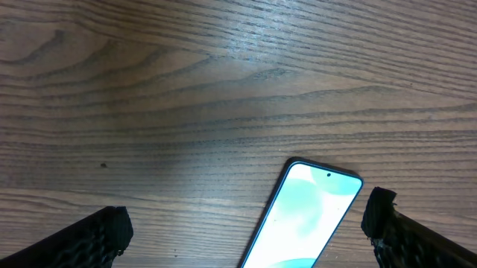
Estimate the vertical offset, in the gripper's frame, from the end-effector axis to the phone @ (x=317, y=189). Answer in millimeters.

down: 64 millimetres

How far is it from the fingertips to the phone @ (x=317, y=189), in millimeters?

137 millimetres

